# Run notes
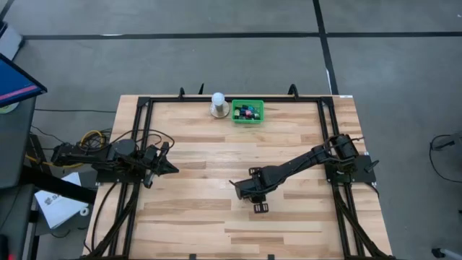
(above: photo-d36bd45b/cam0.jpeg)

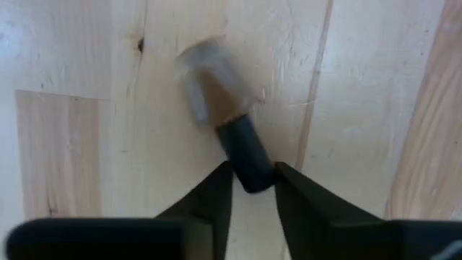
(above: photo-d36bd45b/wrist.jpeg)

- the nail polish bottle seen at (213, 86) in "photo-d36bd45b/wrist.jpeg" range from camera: 3.9 in
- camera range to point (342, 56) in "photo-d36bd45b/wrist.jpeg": 3.9 in
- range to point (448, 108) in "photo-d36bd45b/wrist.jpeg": 4.0 in
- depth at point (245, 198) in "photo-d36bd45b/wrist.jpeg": 4.5 in
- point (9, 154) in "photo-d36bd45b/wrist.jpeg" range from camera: 4.5 in
